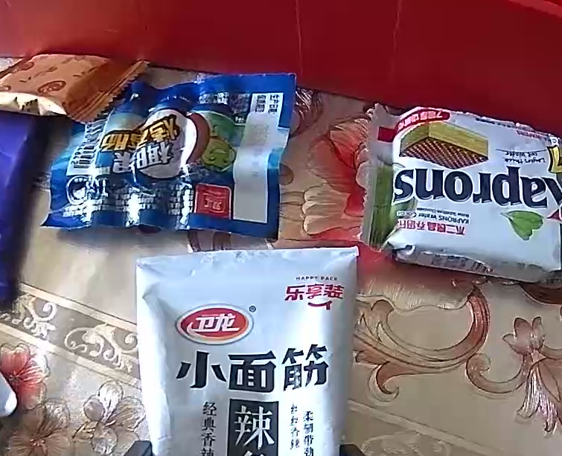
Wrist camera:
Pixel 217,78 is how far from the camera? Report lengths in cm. 21.6
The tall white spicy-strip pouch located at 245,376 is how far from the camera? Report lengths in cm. 13.9
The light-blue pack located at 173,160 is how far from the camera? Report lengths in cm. 19.6
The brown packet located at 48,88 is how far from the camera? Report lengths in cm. 21.1
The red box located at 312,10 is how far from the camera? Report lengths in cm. 18.6
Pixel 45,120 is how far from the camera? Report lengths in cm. 21.9
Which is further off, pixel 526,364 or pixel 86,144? pixel 86,144
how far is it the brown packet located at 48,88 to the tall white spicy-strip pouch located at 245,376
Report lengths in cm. 14.9
